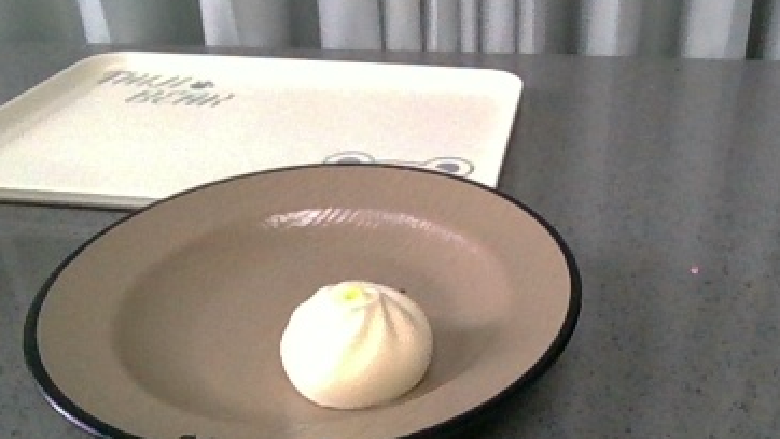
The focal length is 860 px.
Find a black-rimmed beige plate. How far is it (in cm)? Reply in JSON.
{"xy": [151, 330], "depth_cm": 36.6}
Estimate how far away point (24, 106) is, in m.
0.633
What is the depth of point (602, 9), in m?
0.782
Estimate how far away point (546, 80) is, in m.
0.718
